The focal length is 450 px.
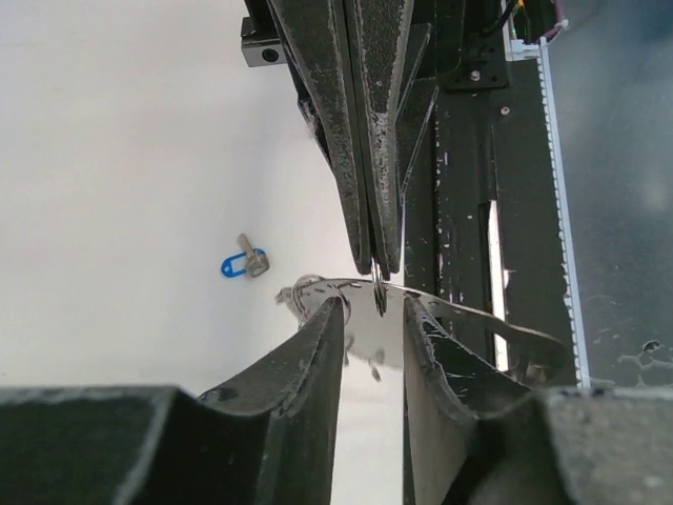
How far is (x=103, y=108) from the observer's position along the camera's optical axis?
0.589 metres

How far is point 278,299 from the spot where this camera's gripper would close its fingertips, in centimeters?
32.2

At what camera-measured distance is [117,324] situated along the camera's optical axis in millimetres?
489

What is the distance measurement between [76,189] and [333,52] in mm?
540

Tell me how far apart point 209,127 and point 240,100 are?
0.049m

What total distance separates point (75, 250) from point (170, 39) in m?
0.297

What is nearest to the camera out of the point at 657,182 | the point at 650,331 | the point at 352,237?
the point at 352,237

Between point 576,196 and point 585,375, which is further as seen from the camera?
point 576,196

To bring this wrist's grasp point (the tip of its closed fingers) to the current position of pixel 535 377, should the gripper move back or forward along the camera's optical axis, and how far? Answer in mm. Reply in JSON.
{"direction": "forward", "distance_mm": 237}

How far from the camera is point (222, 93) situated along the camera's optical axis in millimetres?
563

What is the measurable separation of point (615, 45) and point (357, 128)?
0.517 m

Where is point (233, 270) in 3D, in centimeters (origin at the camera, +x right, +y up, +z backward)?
(-10.5, -1.9, -48.1)

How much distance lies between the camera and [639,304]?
38.7cm

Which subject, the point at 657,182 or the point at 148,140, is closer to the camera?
the point at 657,182

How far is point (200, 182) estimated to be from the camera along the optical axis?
52.6 cm

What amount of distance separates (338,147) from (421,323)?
50mm

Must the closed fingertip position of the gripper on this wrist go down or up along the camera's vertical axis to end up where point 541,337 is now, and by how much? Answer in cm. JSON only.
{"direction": "down", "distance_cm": 5.9}

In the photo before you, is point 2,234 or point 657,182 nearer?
point 657,182

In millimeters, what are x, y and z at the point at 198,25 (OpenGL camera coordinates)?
(-179, 297, -606)

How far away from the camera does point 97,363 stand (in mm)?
479

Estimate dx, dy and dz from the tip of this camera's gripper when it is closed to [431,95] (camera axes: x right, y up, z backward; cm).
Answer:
(2.3, 7.5, -1.2)

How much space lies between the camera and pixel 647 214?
411mm

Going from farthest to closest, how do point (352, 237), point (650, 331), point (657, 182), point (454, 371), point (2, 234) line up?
1. point (2, 234)
2. point (657, 182)
3. point (650, 331)
4. point (352, 237)
5. point (454, 371)

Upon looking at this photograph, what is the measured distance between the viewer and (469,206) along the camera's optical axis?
17.73 inches

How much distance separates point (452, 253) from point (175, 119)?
37.0 centimetres

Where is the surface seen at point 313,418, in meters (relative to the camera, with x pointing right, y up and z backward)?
(-0.004, -0.030, -0.081)

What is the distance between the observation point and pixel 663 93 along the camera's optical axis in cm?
44.9
